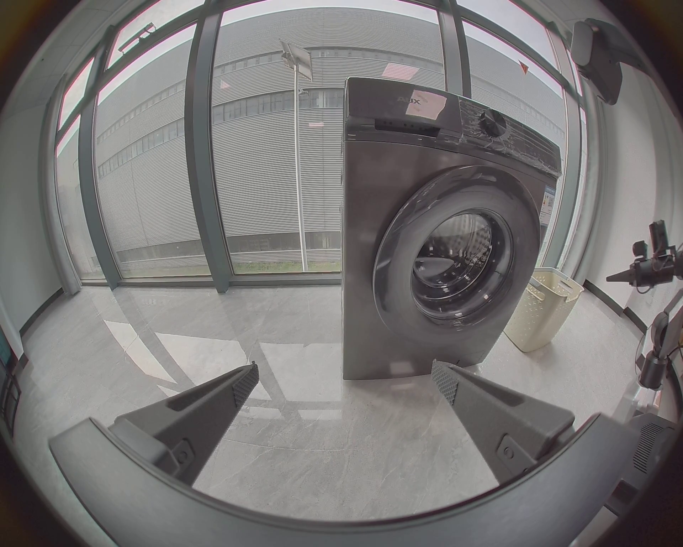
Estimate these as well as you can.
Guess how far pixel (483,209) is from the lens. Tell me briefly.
Seen from the camera, pixel (483,209) lies at a depth of 32.6 cm.
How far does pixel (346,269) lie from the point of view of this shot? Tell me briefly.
Along the camera's viewing axis, pixel (346,269) is 39.1 cm out.
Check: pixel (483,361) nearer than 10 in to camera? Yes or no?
No.
